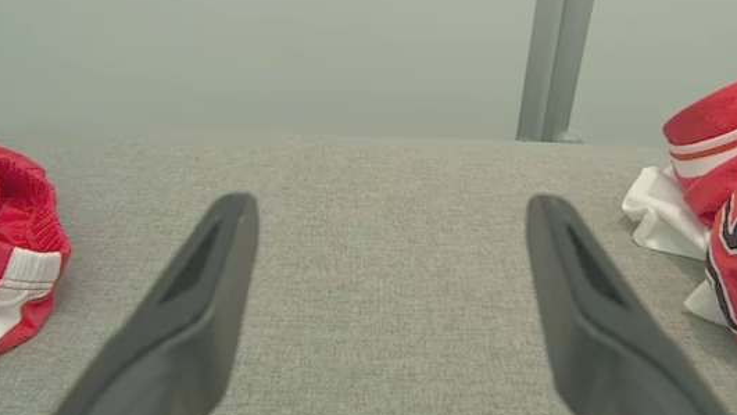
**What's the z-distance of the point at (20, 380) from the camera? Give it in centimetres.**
27.9 cm

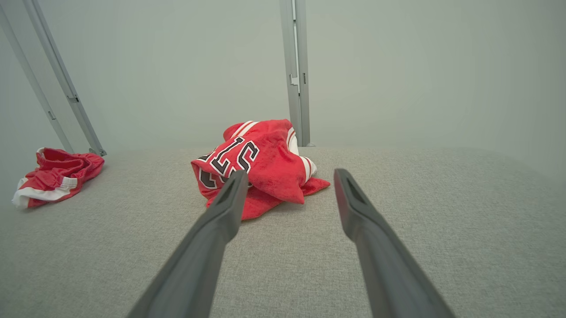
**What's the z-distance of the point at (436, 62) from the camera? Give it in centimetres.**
65.0 cm

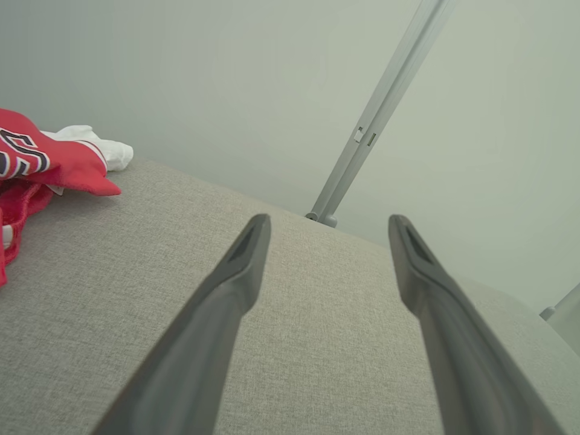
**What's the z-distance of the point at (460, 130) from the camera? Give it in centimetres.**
71.7 cm

